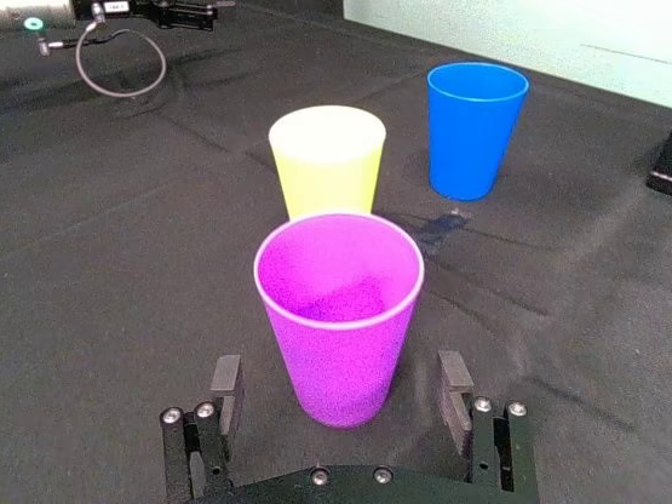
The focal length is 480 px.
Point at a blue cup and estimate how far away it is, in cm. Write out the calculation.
Position in the image: (461, 85)
Edge pixels: (478, 62), (478, 198)
Size in pixels = 198 - 62 = 136 px
True size ≈ 9.6 cm
Distance from the camera = focal length × true size / size in pixels = 480 × 9.6 / 136 = 33.9 cm
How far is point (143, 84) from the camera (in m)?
0.548
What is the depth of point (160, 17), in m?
0.452
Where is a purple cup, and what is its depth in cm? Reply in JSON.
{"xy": [340, 276], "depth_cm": 22.4}
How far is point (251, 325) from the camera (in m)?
0.263
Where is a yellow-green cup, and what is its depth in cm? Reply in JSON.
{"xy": [326, 147], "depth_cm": 29.0}
